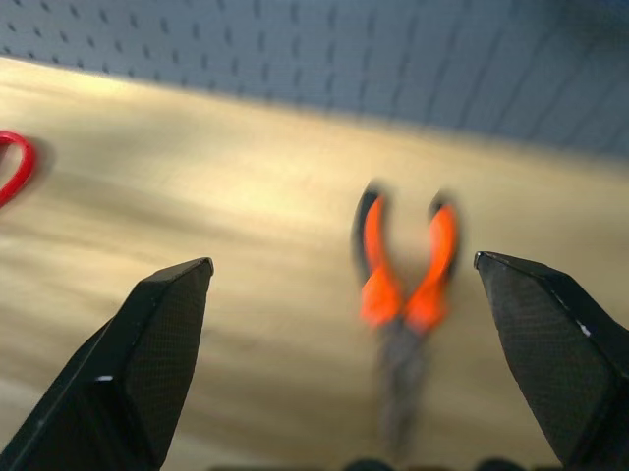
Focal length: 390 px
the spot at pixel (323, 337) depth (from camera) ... 208 mm
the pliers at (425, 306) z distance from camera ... 209 mm
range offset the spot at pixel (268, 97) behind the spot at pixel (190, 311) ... 207 mm
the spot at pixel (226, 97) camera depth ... 303 mm
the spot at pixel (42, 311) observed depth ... 222 mm
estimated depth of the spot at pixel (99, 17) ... 272 mm
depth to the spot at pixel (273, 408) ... 194 mm
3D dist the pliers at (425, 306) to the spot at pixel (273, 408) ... 96 mm
